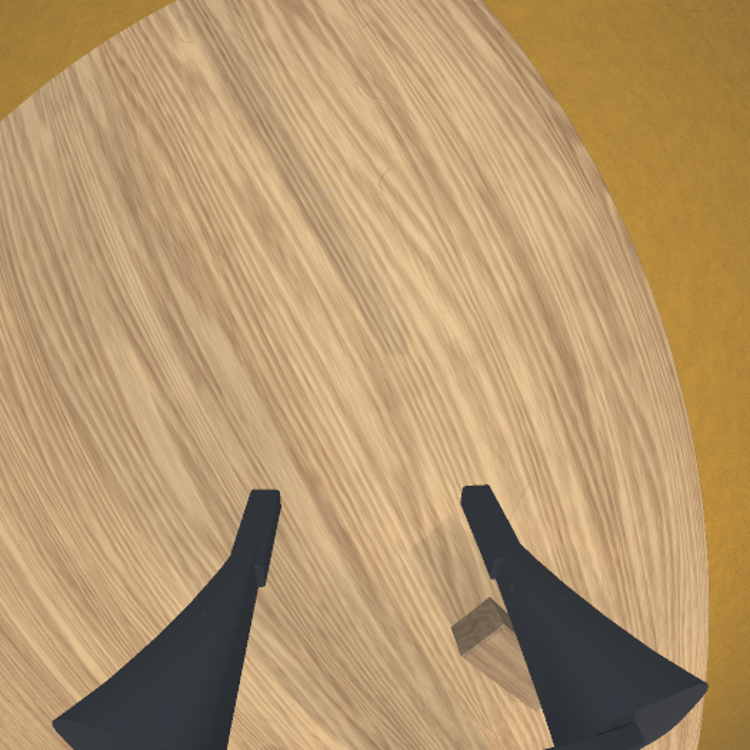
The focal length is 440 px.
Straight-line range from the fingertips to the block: 0.096 m.
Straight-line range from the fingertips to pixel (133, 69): 0.216 m.
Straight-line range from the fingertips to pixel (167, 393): 0.092 m.
